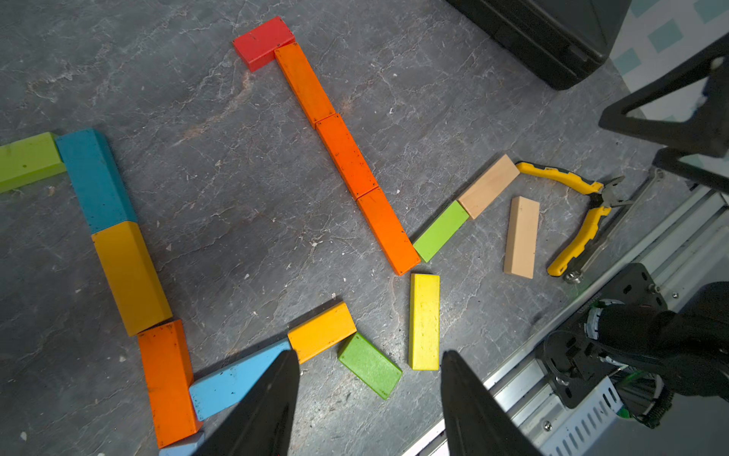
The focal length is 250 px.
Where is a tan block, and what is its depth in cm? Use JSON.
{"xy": [488, 185], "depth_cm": 30.6}
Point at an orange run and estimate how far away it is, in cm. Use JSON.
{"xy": [347, 157], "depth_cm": 27.5}
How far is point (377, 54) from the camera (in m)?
0.319
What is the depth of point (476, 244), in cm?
30.4
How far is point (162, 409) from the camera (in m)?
0.211
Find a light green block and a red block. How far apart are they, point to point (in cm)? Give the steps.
Light green block: at (440, 230), depth ≈ 28.6 cm
Red block: at (262, 43), depth ≈ 27.7 cm
Difference across the image ≈ 27.4 cm
Depth difference = 28.6 − 27.7 = 0.9 cm
Distance = √(difference across the image² + depth difference²) = √(27.4² + 0.9²) = 27.4 cm
